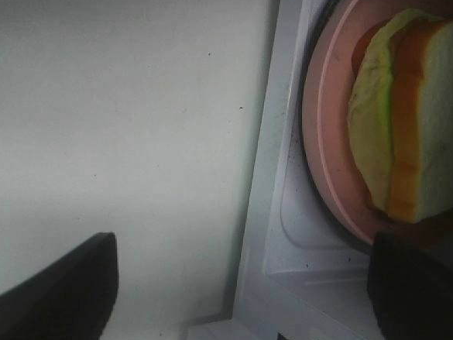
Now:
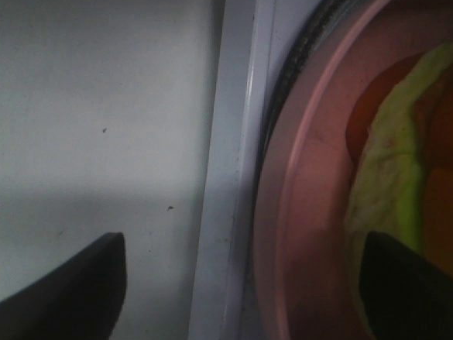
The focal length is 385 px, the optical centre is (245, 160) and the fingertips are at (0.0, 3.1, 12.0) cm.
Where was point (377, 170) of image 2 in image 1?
[368, 74]
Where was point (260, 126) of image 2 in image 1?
[304, 49]
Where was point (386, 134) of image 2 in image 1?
[374, 55]
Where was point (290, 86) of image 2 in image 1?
[323, 27]
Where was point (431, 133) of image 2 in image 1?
[398, 55]
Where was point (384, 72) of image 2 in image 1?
[375, 25]
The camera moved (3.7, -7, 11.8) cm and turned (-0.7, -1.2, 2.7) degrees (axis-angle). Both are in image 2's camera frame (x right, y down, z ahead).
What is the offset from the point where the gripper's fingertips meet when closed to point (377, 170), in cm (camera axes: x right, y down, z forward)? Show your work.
Same point in image 1: (368, 74)
Lens distortion: small
With the camera's turn undone = (368, 74) rotated by (0.7, 1.2, -2.7) degrees = (373, 62)
Shift in y = 62 - 170 = -108 px
Pixels from centre = 62 - 160 = -98 px
Depth = (focal length · move down - pixels from centre · move ahead) / shift = (385 · (-7) - (-98) · 11.8) / (-108) = (-2695 - (-1156.4)) / (-108) = -1538.6 / (-108) = 14.2 cm
Right of the camera = (x - centre x) · depth / focal length = (377 - 245) · 14.2 / 385 = 4.9 cm
Down from the camera = (y - centre y) · depth / focal length = (170 - 160) · 14.2 / 385 = 0.4 cm
From the fingertips = (right, down, depth) - fingertips = (4.9, 0.4, 14.2) - (0.0, 3.1, 12.0) = (4.9, -2.7, 2.2) cm
Is that point where the fingertips would close? no
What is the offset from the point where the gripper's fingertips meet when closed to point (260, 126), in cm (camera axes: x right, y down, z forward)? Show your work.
Same point in image 1: (304, 49)
Lens distortion: small
With the camera's turn undone = (304, 49) rotated by (0.7, 1.2, -2.7) degrees = (307, 41)
Shift in y = 41 - 126 = -85 px
Pixels from centre = 41 - 160 = -119 px
Depth = (focal length · move down - pixels from centre · move ahead) / shift = (385 · (-7) - (-119) · 11.8) / (-85) = (-2695 - (-1404.2)) / (-85) = -1290.8 / (-85) = 15.2 cm
Right of the camera = (x - centre x) · depth / focal length = (260 - 245) · 15.2 / 385 = 0.6 cm
Down from the camera = (y - centre y) · depth / focal length = (126 - 160) · 15.2 / 385 = -1.3 cm
From the fingertips = (right, down, depth) - fingertips = (0.6, -1.3, 15.2) - (0.0, 3.1, 12.0) = (0.6, -4.4, 3.2) cm
Is that point where the fingertips would close? no
